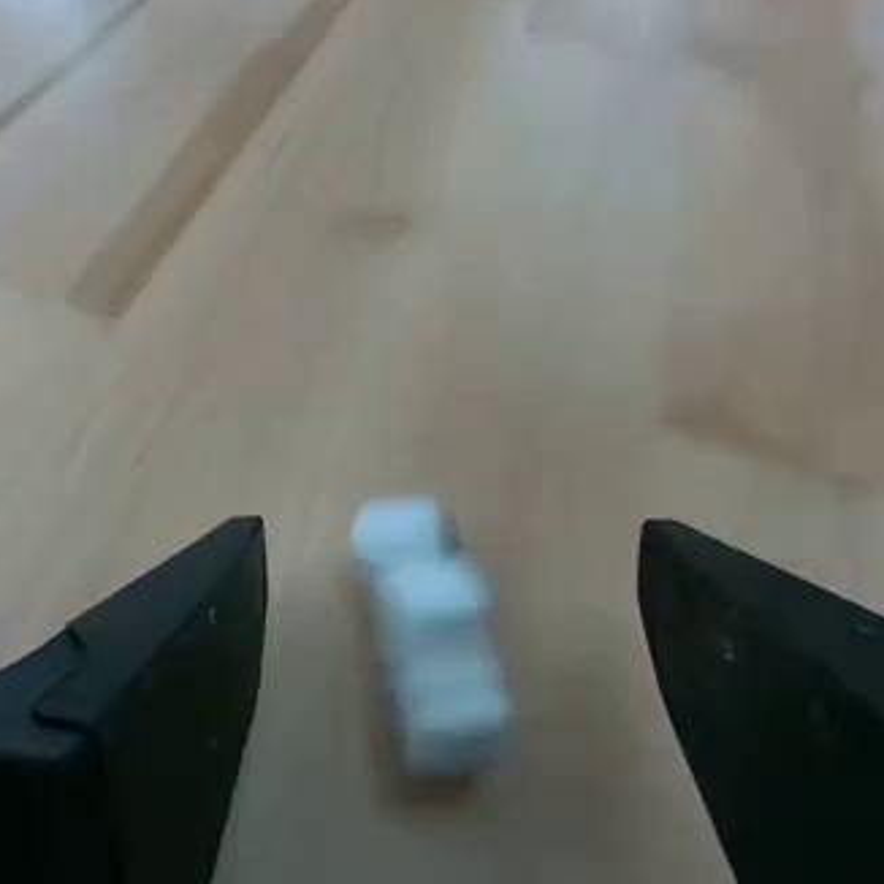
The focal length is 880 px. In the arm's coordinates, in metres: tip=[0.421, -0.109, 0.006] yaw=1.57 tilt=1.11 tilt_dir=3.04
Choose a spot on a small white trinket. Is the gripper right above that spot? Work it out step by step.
Small white trinket: pixel (424, 635)
Where the gripper would land: (457, 557)
Gap right in the image ≈ -0.005 m
Gap up in the image ≈ -0.012 m
Image right, in the arm's axes = (cos(yaw), sin(yaw)) = (cos(1.57), sin(1.57)) = (0.001, 1.000)
Image up, in the arm's axes = (-sin(yaw), cos(yaw)) = (-1.000, 0.001)
Move = gap right × image right + gap up × image up = -0.005 × (0.001, 1.000) + (-0.012) × (-1.000, 0.001) = (0.012, -0.005) m
Goal = tip + move = (0.421, -0.109) + (0.012, -0.005) = (0.433, -0.114) m
Length of the move = √(0.012² + (-0.005)²) = 0.013 m
Lined up (within 0.02 m)? 0.013 < 0.02, so yes
